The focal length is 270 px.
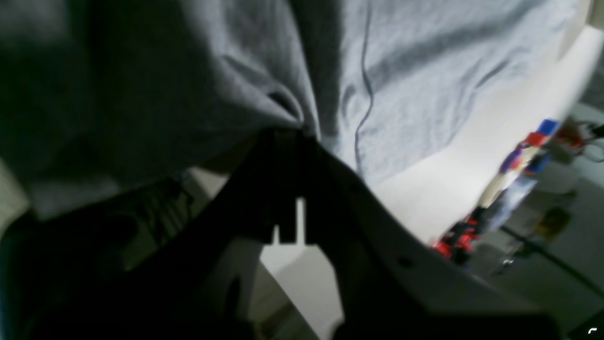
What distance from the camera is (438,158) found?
337 mm

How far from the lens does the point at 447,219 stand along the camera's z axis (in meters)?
0.59

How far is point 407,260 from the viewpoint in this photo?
0.06 meters

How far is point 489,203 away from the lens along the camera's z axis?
2.414 feet

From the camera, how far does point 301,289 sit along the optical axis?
10.84 inches

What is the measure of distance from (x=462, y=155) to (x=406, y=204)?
13.6 cm

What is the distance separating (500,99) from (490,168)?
0.978 ft

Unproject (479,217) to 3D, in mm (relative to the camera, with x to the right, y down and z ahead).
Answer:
(491, 131, 765)

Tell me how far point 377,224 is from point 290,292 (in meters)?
0.22

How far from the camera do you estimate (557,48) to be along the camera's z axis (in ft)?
1.46

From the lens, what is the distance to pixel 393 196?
0.30 metres

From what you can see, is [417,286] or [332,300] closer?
[417,286]

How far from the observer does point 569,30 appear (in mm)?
433

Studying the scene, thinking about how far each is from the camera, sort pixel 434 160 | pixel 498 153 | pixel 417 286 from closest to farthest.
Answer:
pixel 417 286 < pixel 434 160 < pixel 498 153

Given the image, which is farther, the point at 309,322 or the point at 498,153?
the point at 498,153

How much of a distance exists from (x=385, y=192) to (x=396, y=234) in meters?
0.21

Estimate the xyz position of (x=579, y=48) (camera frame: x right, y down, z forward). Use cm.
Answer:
(58.6, -25.5, 57.5)
